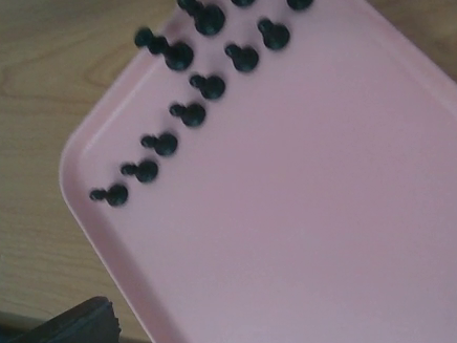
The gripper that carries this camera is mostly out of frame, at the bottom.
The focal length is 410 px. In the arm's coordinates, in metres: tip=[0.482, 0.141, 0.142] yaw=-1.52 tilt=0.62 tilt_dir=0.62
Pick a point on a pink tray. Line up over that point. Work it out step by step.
Pink tray: pixel (301, 256)
Going straight down, the gripper lands at: (378, 262)
Error right in the picture ≈ -0.043 m
Error up in the picture ≈ 0.001 m
Picture right, in the arm's axes = (cos(yaw), sin(yaw)) = (cos(-1.52), sin(-1.52)) = (0.051, -0.999)
Picture up, in the arm's axes = (-sin(yaw), cos(yaw)) = (0.999, 0.051)
Move = error right · picture right + error up · picture up = -0.043 · (0.051, -0.999) + 0.001 · (0.999, 0.051) = (-0.001, 0.043) m
Goal = tip + move = (0.482, 0.141) + (-0.001, 0.043) = (0.481, 0.184) m
Length of the move = √((-0.001)² + 0.043²) = 0.043 m
Lined up to begin with (within 0.02 m)? 0.043 ≥ 0.02, so no
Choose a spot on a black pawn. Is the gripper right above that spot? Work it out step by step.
Black pawn: pixel (276, 33)
Going straight down, the gripper lands at: (378, 262)
Error right in the picture ≈ -0.055 m
Error up in the picture ≈ 0.125 m
Picture right, in the arm's axes = (cos(yaw), sin(yaw)) = (cos(-1.52), sin(-1.52)) = (0.051, -0.999)
Picture up, in the arm's axes = (-sin(yaw), cos(yaw)) = (0.999, 0.051)
Move = error right · picture right + error up · picture up = -0.055 · (0.051, -0.999) + 0.125 · (0.999, 0.051) = (0.122, 0.061) m
Goal = tip + move = (0.482, 0.141) + (0.122, 0.061) = (0.604, 0.202) m
Length of the move = √(0.122² + 0.061²) = 0.136 m
Lined up (within 0.02 m)? 0.136 ≥ 0.02, so no
